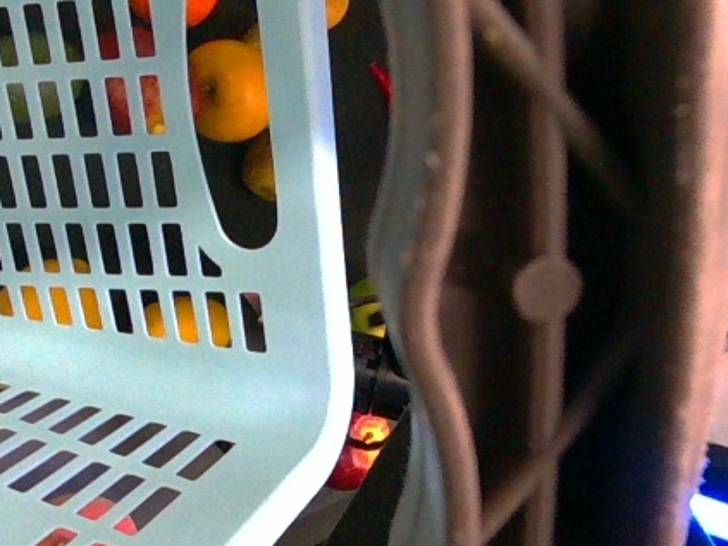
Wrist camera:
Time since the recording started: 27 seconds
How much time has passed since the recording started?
27 seconds
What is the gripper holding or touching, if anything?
It isn't clear from this view whether the gripper is holding or touching anything.
What's farther from the viewpoint: the spot at pixel (x=281, y=26) or the spot at pixel (x=155, y=93)?
spot at pixel (x=155, y=93)
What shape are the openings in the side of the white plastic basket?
Most of them are narrow rectangular slots.
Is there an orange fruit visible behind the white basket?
Yes, a round orange fruit can be seen through an opening in the basket.
